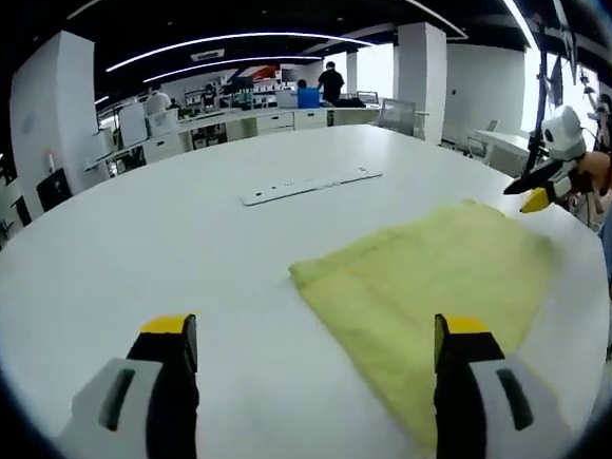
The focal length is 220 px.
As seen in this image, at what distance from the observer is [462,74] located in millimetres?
2865

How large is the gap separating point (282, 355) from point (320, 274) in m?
0.092

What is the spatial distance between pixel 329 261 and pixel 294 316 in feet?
0.245

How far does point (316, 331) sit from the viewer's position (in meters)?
0.178

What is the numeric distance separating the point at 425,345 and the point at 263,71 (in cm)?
675.0

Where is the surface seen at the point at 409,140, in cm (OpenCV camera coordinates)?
(39.2, -33.6, 73.3)

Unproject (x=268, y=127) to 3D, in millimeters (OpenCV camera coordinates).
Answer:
(-391, -1048, 2102)

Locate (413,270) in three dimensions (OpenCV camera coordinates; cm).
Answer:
(11.5, 4.5, 21.8)

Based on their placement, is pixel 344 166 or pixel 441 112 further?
pixel 441 112

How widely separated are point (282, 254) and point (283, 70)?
6688 millimetres

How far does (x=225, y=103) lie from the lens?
459.2cm

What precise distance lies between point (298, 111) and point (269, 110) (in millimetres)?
426

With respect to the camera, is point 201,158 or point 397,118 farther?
point 397,118

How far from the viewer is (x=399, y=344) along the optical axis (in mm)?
153

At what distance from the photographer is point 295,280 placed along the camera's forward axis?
224 millimetres

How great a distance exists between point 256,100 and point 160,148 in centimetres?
374.7

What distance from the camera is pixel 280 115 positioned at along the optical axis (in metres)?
2.091

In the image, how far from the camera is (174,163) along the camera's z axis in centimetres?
66.7

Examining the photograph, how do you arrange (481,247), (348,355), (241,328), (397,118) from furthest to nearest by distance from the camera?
(397,118), (481,247), (241,328), (348,355)

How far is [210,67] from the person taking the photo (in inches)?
174.23

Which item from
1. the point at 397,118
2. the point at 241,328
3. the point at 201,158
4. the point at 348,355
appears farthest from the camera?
the point at 397,118

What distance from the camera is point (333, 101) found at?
2.487 meters
